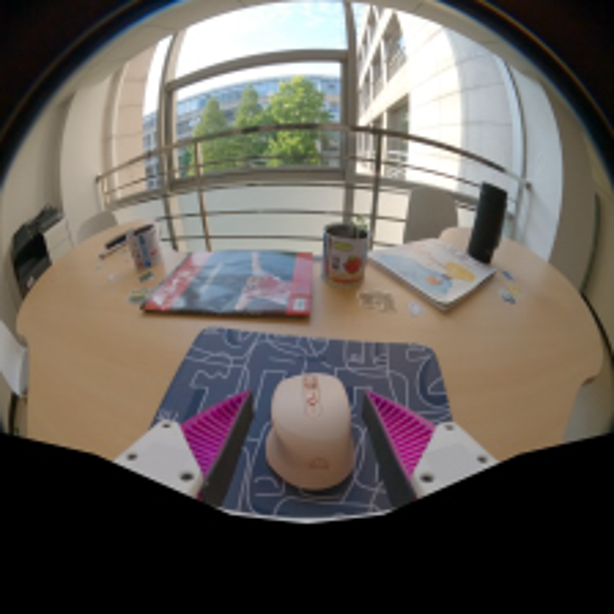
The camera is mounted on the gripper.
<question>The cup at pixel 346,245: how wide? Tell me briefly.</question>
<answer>64 mm wide.</answer>
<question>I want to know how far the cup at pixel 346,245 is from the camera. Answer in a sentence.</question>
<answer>I'd say 351 mm.</answer>
